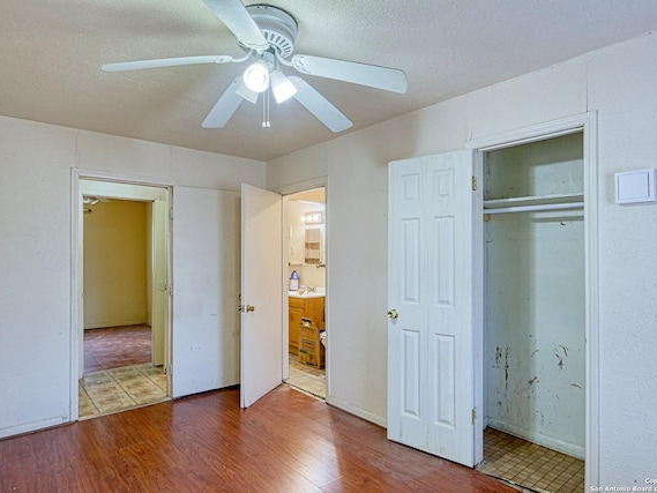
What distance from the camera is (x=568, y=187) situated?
2848 millimetres

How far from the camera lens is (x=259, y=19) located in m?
1.71

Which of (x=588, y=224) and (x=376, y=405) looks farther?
(x=376, y=405)

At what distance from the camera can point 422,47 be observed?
207 centimetres

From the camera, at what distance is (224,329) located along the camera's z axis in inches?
166

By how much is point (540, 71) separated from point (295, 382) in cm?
351

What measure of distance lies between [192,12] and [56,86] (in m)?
1.33

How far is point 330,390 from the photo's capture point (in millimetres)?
3717

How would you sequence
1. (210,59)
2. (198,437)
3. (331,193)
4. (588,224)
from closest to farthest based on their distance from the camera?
1. (210,59)
2. (588,224)
3. (198,437)
4. (331,193)

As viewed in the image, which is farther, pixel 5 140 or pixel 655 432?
pixel 5 140

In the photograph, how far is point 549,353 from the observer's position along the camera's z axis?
2.95m

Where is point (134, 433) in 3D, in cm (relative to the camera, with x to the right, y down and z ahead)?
(-146, 141, 312)

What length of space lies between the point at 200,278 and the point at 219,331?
58 cm

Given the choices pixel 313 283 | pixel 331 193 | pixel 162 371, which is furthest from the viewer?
pixel 313 283

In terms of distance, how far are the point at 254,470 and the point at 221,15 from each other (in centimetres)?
248

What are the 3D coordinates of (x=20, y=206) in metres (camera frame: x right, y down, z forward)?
(-2.33, -0.31, 3.13)

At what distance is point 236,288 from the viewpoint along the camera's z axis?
4.31 meters

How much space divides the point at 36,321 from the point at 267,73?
2.78 metres

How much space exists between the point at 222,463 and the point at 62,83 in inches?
100

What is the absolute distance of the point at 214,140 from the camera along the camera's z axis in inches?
148

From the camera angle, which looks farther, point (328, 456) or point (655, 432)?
point (328, 456)

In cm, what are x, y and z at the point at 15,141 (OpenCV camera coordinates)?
(-235, -79, 311)

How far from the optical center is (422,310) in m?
2.81
